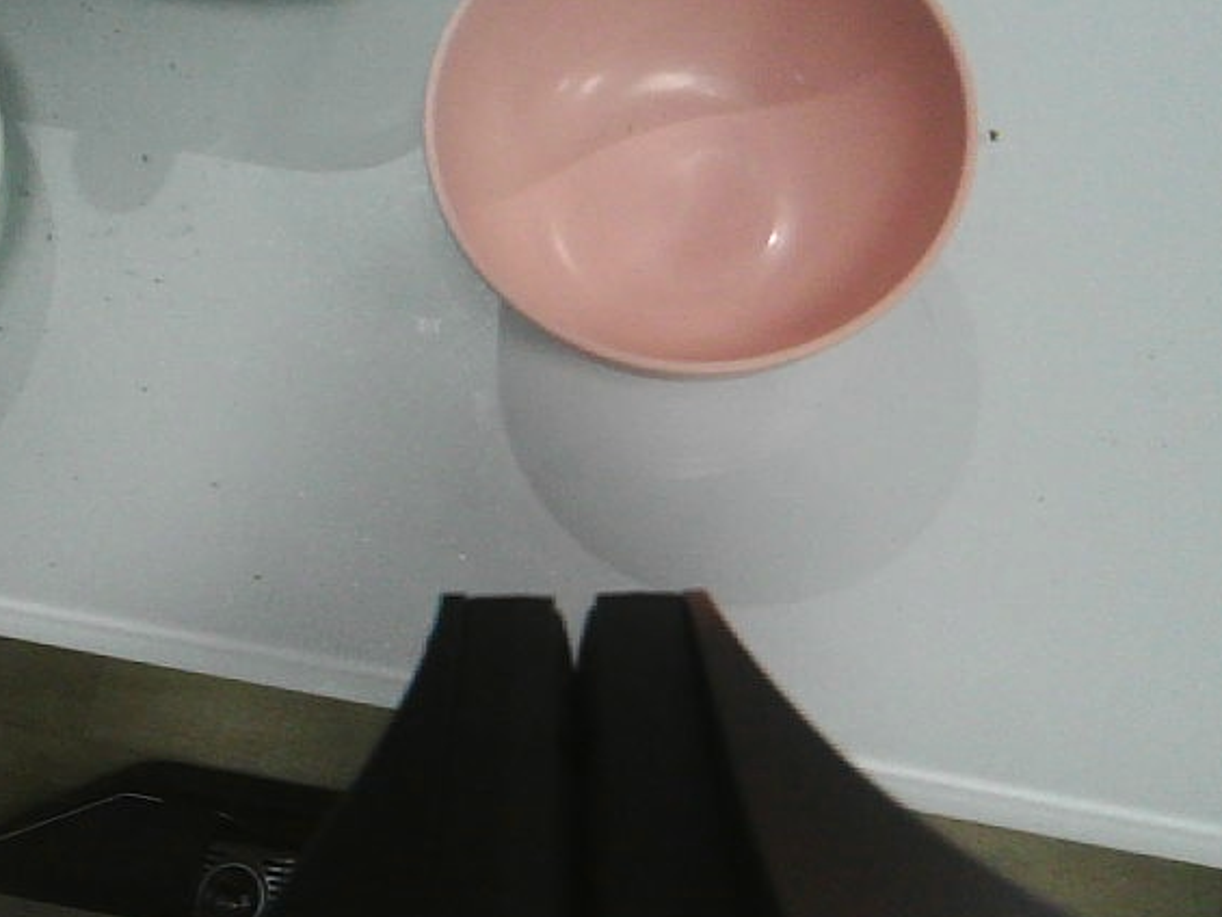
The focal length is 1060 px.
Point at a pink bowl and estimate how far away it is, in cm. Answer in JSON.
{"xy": [704, 120], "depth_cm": 31.6}
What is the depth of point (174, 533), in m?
0.298
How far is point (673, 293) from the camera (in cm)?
30.3
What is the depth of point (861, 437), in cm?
29.9
